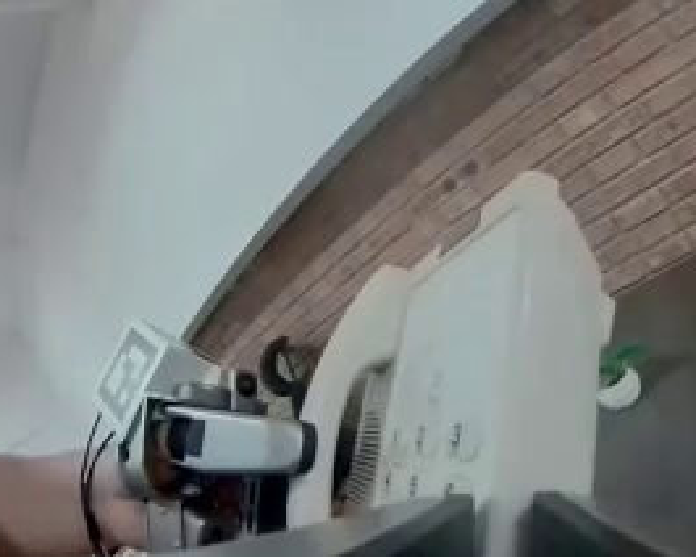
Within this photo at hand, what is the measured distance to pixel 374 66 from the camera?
0.82 m

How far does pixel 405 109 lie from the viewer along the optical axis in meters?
0.94

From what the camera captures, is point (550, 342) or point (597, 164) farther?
point (597, 164)

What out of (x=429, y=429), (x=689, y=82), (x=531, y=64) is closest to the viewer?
(x=429, y=429)

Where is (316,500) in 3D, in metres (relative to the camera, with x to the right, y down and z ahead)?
(-0.020, 0.102, 0.176)

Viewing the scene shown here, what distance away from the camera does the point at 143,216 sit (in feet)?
5.05

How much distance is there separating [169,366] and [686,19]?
3.175 feet

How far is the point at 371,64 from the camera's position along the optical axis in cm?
82.1

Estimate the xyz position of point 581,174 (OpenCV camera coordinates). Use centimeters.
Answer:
(48.5, -23.8, 73.9)

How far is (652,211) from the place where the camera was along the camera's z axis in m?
0.66

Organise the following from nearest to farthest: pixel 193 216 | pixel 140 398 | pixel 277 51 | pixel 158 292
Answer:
1. pixel 140 398
2. pixel 277 51
3. pixel 193 216
4. pixel 158 292

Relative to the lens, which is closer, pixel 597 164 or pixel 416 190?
pixel 597 164

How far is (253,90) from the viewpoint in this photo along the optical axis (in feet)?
3.40

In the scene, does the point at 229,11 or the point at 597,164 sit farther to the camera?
the point at 229,11

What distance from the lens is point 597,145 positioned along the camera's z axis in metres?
0.70

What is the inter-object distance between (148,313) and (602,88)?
1.84 m

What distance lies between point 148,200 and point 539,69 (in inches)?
53.14

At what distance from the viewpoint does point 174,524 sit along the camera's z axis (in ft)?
0.74

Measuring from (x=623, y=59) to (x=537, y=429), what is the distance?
2.818ft

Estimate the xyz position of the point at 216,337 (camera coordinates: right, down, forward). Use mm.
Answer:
(-567, 243, 1772)

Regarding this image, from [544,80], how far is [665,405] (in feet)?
2.31

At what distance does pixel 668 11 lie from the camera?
53.1 centimetres

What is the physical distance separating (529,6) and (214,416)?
0.92 meters
